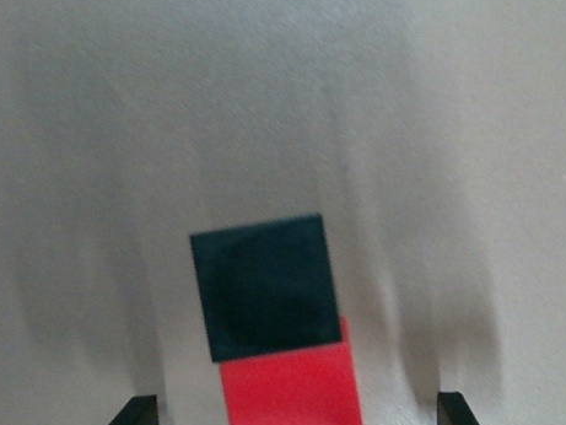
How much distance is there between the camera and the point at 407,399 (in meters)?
0.155

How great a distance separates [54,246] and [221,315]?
0.237 ft

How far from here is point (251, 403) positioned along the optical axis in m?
0.143

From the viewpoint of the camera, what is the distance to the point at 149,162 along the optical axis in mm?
165

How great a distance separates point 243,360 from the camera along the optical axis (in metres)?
0.139

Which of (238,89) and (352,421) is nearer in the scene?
(352,421)

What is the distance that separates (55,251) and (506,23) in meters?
0.170

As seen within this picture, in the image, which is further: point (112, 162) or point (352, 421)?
point (112, 162)

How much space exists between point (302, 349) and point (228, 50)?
0.328 ft

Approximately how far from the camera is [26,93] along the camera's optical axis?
0.170 meters

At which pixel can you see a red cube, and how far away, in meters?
(294,420), 0.142 meters

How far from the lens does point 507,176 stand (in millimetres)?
152

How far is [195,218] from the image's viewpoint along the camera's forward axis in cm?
16.3

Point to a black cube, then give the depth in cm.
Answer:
[267, 285], 13.1 cm

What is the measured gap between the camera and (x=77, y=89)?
168 millimetres

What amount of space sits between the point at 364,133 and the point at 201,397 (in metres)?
0.105

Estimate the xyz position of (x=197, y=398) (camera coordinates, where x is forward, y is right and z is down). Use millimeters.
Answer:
(163, -29, 63)

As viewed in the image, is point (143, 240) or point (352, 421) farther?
point (143, 240)

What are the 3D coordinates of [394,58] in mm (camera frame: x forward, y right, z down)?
(157, 37, -51)
